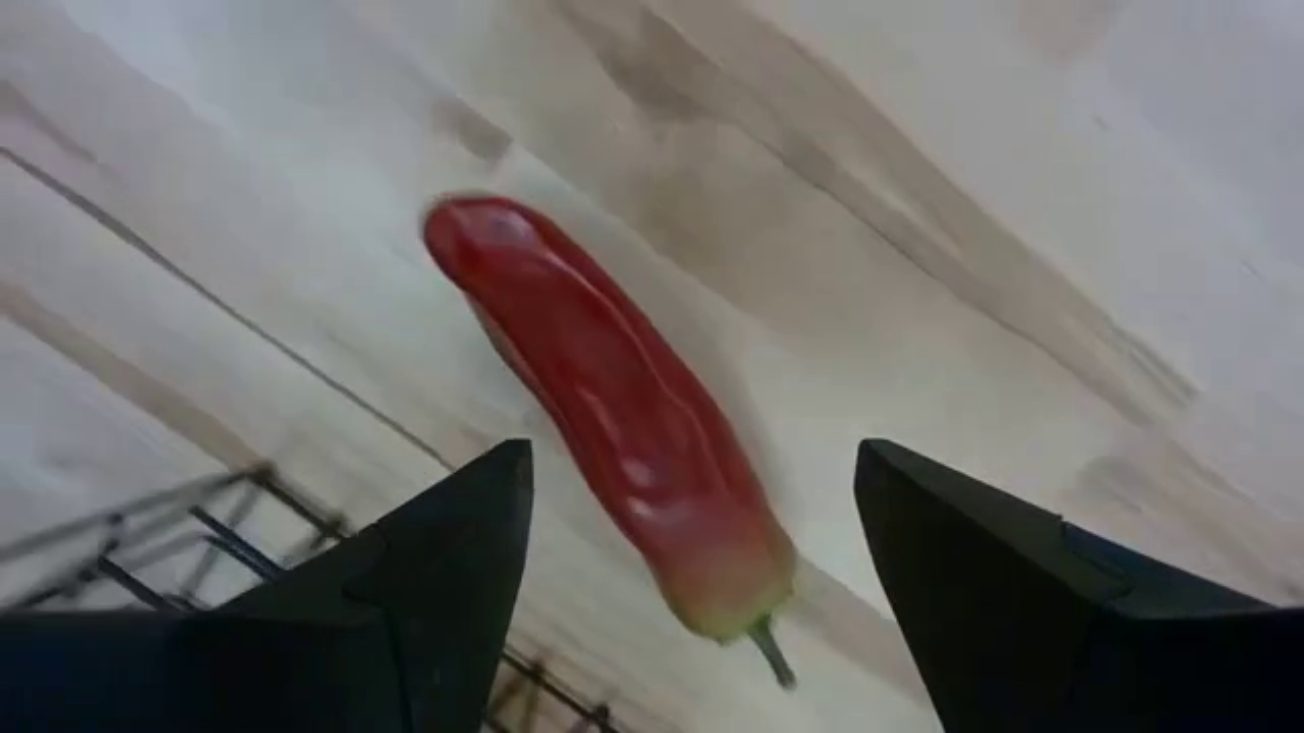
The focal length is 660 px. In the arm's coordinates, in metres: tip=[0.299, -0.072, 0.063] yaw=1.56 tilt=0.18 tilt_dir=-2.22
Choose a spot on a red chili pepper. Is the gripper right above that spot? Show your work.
Red chili pepper: at (610, 416)
Going straight down, the gripper lands at: (726, 366)
Gap right in the picture ≈ -0.024 m
Gap up in the picture ≈ -0.003 m
Picture right, in the arm's axes = (cos(yaw), sin(yaw)) = (cos(1.56), sin(1.56)) = (0.011, 1.000)
Picture up, in the arm's axes = (-sin(yaw), cos(yaw)) = (-1.000, 0.011)
Move = gap right × picture right + gap up × picture up = -0.024 × (0.011, 1.000) + (-0.003) × (-1.000, 0.011) = (0.003, -0.024) m
New position = tip + move = (0.299, -0.072) + (0.003, -0.024) = (0.302, -0.096) m
Length of the move = √(0.003² + (-0.024)²) = 0.024 m
Lined up (within 0.02 m)? 0.024 ≥ 0.02, so no
